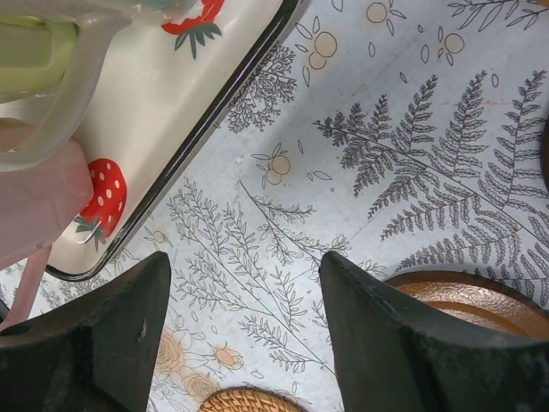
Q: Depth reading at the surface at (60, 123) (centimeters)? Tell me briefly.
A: I'd estimate 13.7 cm.
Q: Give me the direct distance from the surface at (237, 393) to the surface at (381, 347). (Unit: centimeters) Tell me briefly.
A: It comes to 19.8 cm.
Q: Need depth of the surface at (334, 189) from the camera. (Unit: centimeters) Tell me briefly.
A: That's 19.5 cm.
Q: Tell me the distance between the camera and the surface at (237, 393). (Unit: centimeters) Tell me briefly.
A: The depth is 25.1 cm.
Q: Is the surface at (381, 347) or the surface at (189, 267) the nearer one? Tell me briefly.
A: the surface at (381, 347)
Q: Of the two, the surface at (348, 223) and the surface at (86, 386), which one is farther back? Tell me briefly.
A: The surface at (348, 223) is deeper.
